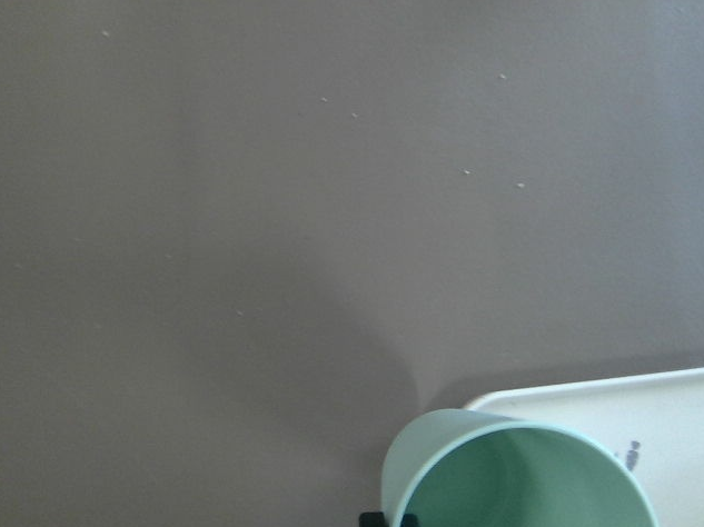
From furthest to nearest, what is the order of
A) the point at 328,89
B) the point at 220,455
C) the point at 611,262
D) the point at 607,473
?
the point at 611,262 → the point at 328,89 → the point at 220,455 → the point at 607,473

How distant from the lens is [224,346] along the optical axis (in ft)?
0.778

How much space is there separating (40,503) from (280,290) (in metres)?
0.135

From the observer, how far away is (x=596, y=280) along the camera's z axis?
27.6 cm

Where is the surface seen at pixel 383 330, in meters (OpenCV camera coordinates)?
(0.015, 0.033, 0.251)

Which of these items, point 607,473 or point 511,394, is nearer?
point 607,473

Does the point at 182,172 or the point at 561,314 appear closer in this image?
the point at 182,172

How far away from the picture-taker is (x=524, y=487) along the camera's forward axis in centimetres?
22.2

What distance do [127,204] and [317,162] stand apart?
0.090 m

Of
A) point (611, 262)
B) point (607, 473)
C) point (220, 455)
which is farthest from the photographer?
point (611, 262)

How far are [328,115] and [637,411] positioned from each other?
0.222m

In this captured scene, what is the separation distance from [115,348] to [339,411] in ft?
0.345

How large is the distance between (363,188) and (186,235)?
8.7 centimetres

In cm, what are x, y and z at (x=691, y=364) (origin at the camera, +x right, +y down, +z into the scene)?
(18.5, 5.5, 28.1)

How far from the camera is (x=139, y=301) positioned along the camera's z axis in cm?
23.2

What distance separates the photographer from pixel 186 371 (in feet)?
0.764

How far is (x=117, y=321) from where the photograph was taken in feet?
0.753

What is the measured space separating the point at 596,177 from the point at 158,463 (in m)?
0.262

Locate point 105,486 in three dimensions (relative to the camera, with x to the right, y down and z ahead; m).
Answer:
(-0.107, 0.096, 0.222)

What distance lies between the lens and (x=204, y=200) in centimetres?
24.2

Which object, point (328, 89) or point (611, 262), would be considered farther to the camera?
point (611, 262)

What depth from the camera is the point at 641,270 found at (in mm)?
281

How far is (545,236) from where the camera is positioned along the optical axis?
273 millimetres
